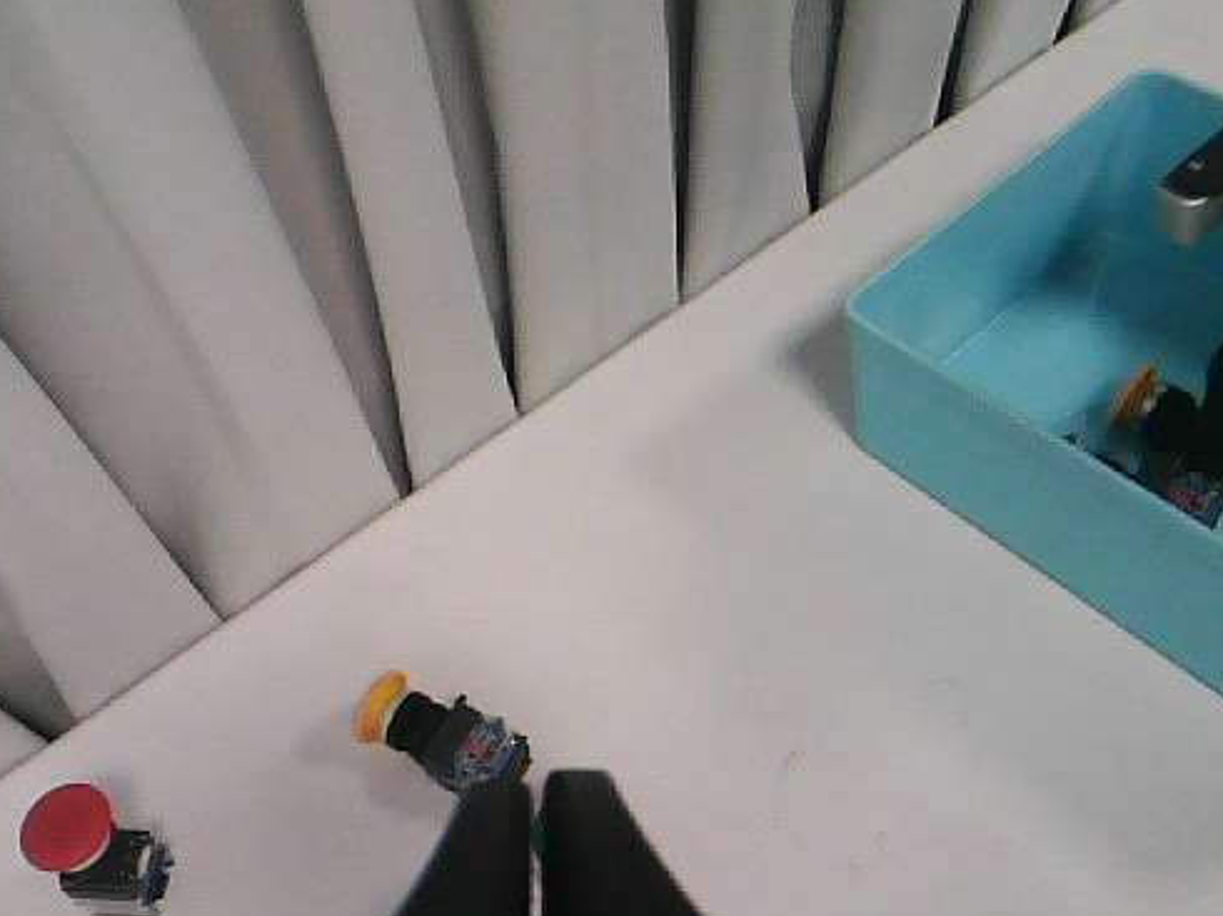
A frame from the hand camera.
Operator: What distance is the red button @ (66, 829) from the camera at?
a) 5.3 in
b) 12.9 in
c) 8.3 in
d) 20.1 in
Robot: d) 20.1 in
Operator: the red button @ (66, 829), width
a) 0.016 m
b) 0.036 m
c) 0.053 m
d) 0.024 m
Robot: b) 0.036 m
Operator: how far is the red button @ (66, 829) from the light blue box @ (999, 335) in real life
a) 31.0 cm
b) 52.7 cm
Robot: b) 52.7 cm
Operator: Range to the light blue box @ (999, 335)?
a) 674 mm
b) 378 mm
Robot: a) 674 mm
